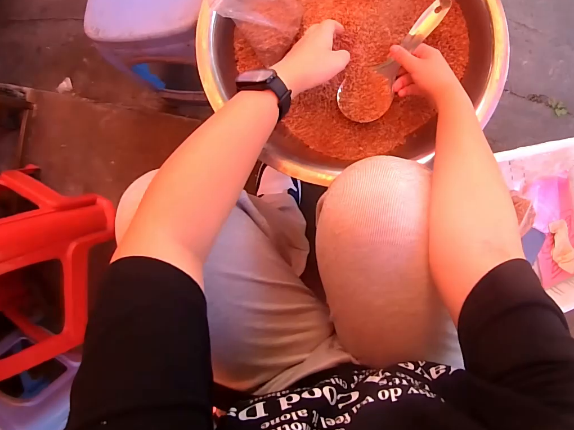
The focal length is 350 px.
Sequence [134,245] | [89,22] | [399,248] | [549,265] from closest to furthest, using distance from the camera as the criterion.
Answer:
[134,245]
[399,248]
[89,22]
[549,265]

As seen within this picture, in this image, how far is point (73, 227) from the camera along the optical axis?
23.66 inches

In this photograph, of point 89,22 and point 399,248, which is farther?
point 89,22

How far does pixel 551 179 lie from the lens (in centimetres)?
57.8

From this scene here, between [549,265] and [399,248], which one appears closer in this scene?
[399,248]

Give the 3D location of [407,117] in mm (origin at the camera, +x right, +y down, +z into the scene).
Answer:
(173, -142, 469)

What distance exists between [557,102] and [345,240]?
88.1cm

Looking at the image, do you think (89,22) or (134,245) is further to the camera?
(89,22)

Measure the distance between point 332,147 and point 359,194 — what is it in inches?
7.57

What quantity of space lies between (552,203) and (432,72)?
0.485m

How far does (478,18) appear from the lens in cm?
37.0

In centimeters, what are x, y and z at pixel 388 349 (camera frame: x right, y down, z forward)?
(9.7, 14.1, 32.7)

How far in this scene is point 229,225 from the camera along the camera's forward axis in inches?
13.69

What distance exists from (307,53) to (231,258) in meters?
0.227

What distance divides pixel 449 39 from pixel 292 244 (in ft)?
1.293

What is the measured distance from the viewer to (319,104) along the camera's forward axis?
460 millimetres

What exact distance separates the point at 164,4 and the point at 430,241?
472 mm

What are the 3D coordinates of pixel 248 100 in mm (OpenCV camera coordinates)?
(-37, -102, 300)

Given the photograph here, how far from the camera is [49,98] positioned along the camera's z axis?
0.693 metres

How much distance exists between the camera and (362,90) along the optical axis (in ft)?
1.435

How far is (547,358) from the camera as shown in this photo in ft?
0.522

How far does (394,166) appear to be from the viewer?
295mm

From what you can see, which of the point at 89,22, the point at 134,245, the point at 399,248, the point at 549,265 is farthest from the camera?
the point at 549,265
